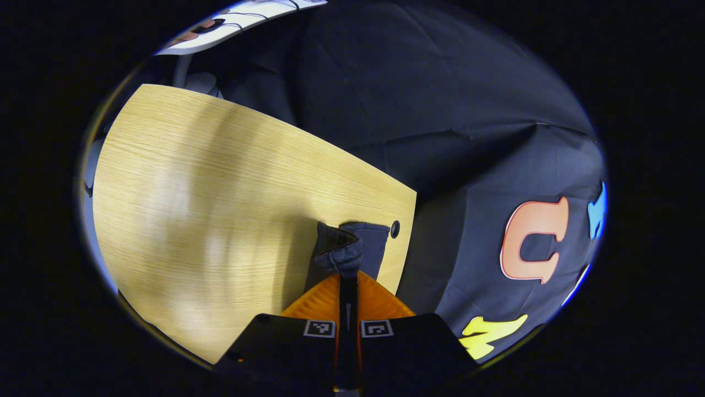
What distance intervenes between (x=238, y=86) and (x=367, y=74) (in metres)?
0.58

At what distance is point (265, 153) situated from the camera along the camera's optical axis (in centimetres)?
18.8

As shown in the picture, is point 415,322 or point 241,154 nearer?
point 415,322

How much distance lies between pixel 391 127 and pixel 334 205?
0.46m

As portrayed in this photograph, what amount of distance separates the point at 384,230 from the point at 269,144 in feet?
1.06

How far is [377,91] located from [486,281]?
76.3 cm

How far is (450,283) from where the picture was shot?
435mm

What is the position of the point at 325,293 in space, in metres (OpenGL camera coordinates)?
(-0.017, -0.071, -0.105)

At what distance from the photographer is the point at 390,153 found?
67.7cm

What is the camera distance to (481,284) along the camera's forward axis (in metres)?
0.37

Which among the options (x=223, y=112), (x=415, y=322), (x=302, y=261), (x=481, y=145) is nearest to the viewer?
(x=415, y=322)

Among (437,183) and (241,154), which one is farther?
(437,183)

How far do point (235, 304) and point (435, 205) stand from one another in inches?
22.94

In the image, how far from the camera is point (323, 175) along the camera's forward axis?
263 mm

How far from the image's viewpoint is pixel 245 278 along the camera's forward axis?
174mm

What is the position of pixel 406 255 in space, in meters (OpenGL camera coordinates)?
(0.195, -0.210, -0.569)

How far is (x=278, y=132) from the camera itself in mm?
196

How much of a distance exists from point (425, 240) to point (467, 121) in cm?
47.2

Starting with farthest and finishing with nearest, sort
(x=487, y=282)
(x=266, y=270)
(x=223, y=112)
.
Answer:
(x=487, y=282) > (x=266, y=270) > (x=223, y=112)

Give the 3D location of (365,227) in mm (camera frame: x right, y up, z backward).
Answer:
(29, -58, -344)

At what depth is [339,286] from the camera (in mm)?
115

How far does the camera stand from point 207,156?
13.4 centimetres

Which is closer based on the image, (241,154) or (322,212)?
(241,154)
